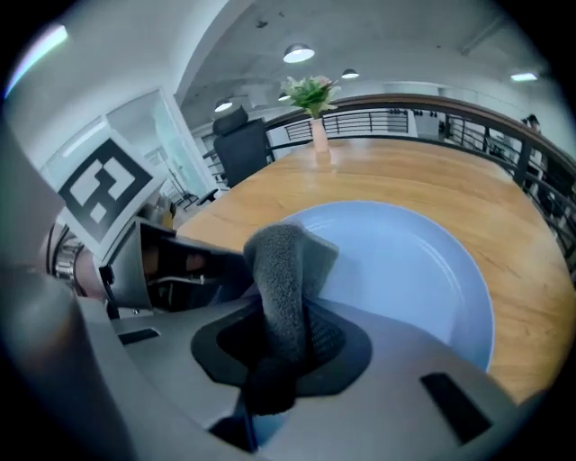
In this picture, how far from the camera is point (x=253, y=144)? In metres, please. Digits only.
0.943
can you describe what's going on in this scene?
a gripper is holding a grey cloth over a light blue plate on a wooden table. behind it there's a vase of flowers, an office chair and a railing, with lamps hanging from the ceiling. another gripper with a black and white square marker shows on the left.
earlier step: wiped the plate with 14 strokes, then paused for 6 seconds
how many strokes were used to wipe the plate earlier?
the plate was wiped with 14 strokes.
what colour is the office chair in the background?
the office chair is black.
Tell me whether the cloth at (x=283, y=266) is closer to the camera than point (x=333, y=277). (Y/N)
Y.
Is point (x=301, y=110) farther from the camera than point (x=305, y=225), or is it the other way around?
point (x=301, y=110)
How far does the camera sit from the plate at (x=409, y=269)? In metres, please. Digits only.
0.108
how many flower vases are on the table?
just one
